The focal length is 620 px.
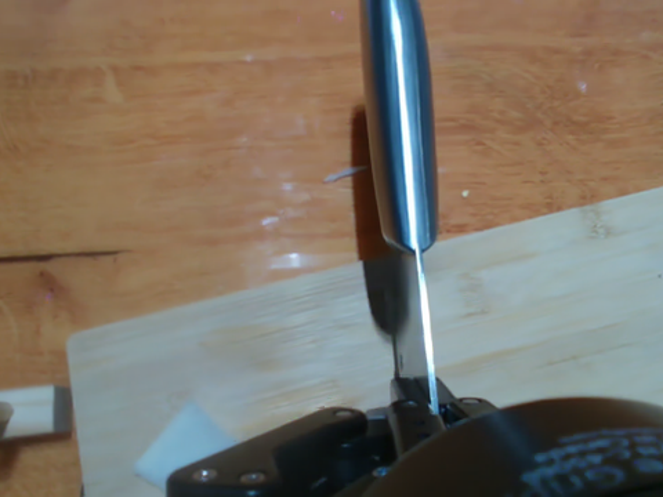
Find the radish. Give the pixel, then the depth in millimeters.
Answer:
(181, 441), 250 millimeters

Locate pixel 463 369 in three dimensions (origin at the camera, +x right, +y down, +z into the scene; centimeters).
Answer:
(5.5, 5.1, 26.4)

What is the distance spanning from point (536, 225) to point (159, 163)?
18.3 centimetres

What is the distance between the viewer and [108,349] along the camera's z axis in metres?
0.263

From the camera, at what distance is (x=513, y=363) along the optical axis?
26.5cm

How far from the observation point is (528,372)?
0.866 feet

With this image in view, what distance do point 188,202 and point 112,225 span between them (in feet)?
0.125

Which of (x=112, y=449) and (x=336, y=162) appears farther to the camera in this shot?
(x=336, y=162)

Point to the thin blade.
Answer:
(426, 325)

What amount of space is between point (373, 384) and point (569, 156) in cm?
15.3

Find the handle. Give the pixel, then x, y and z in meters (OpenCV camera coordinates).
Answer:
[398,124], at (0.020, -0.037, 0.187)

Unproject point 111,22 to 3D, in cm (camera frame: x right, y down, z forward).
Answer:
(-11.9, -12.2, 33.7)

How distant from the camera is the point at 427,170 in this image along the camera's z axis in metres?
0.188

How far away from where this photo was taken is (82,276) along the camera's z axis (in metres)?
0.293

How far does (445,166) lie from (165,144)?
0.142 m

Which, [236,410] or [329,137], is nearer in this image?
[236,410]

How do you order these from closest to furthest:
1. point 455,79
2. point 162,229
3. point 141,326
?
point 141,326 → point 162,229 → point 455,79

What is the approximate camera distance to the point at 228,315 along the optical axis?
27.0 cm

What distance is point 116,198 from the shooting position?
1.002 feet

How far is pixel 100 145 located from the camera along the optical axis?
314mm
